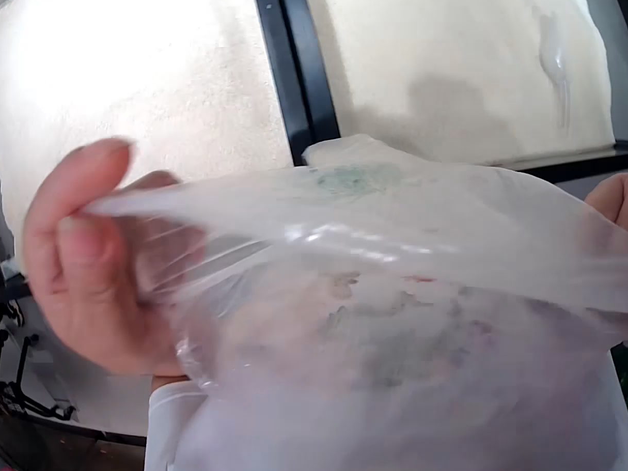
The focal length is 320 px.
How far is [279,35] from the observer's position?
34.2 cm

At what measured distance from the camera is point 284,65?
1.157 feet

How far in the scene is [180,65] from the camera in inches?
17.87

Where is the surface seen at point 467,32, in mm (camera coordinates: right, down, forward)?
(293, -390, 466)

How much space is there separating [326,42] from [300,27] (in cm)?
15.8

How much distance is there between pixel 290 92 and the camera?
0.363 m

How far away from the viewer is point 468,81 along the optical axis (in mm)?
476

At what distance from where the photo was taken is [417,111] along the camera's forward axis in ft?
1.607

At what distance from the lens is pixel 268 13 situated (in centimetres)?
33.3

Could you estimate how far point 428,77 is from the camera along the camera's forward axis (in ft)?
1.566

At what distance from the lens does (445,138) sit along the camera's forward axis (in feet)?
1.645

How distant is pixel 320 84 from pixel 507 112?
376 mm

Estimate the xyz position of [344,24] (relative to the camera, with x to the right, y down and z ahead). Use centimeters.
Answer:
(5.3, -36.7, 46.3)

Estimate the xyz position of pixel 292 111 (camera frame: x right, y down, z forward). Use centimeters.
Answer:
(-2.6, -15.2, 37.0)
